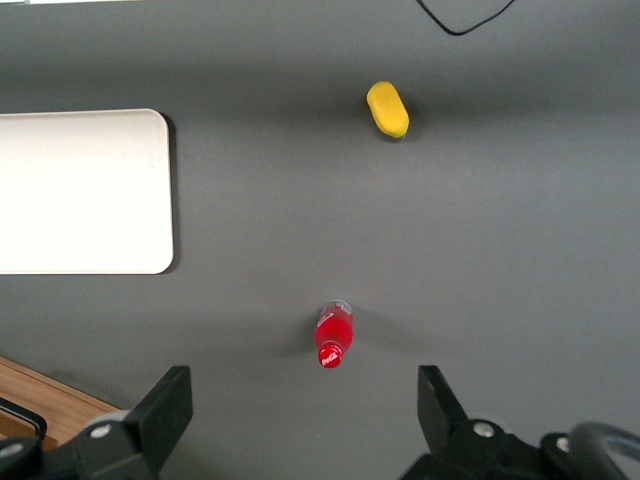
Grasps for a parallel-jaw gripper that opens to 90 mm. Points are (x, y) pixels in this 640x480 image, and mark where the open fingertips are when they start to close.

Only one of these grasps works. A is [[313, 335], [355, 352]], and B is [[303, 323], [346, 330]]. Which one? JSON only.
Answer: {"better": "A", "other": "misses"}

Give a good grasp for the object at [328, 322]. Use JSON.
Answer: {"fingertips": [[311, 340], [354, 346]]}

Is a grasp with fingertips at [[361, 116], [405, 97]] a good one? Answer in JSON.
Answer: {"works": true}

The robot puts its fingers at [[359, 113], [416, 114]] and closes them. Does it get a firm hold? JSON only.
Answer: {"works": true}

